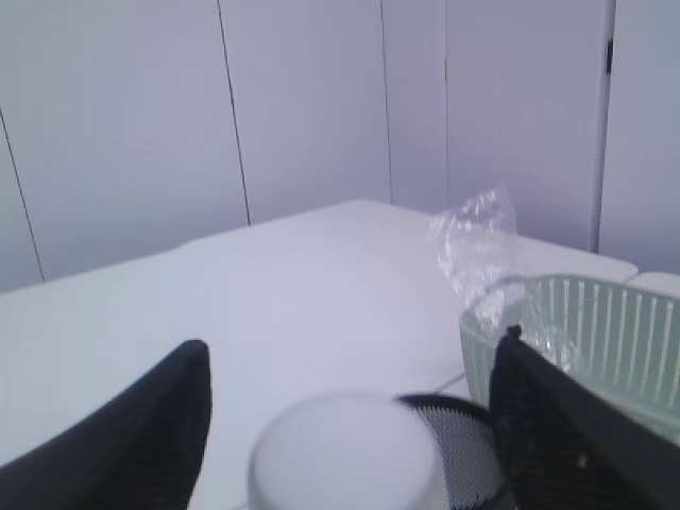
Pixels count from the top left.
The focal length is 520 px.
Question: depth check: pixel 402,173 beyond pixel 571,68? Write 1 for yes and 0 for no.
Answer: 1

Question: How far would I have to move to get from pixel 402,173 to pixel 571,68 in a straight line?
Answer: Around 17.1 inches

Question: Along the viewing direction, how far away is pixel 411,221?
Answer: Around 36.8 inches

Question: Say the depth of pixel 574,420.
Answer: Around 3.3 inches

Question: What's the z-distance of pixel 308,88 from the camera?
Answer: Around 38.6 inches

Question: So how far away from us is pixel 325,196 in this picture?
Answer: Around 42.1 inches

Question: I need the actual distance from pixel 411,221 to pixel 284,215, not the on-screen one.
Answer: Around 10.1 inches

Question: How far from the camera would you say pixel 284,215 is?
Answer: Around 40.5 inches

